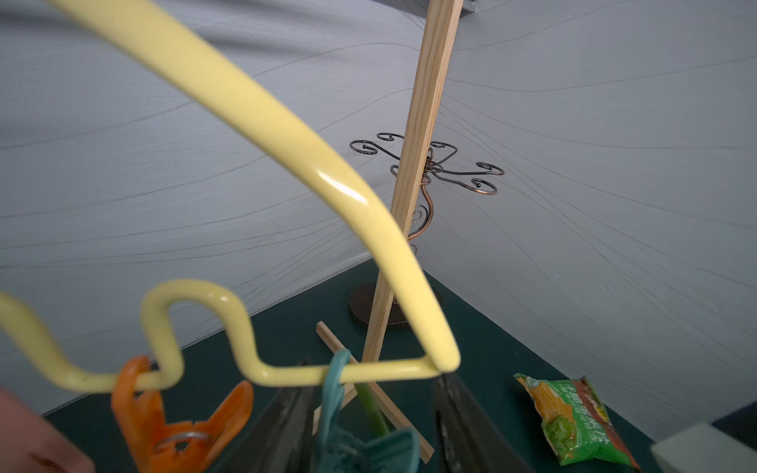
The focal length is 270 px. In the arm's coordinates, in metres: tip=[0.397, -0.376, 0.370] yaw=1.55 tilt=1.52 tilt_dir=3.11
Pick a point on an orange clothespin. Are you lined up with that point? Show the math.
Orange clothespin: at (151, 437)
Spot straight below the gripper: (374, 378)
Error right in the image: about -0.074 m
Error up in the image: about -0.012 m
Image right, in the arm's axes = (cos(yaw), sin(yaw)) = (cos(1.55), sin(1.55)) = (0.021, 1.000)
Image up, in the arm's axes = (-sin(yaw), cos(yaw)) = (-1.000, 0.021)
Move = error right * image right + error up * image up = -0.074 * (0.021, 1.000) + (-0.012) * (-1.000, 0.021) = (0.010, -0.074) m
New position = tip + move = (0.397, -0.376) + (0.010, -0.074) = (0.407, -0.450) m
Length of the move = sqrt(0.010^2 + (-0.074)^2) = 0.075 m
Lined up (within 0.02 m)? 0.075 >= 0.02, so no
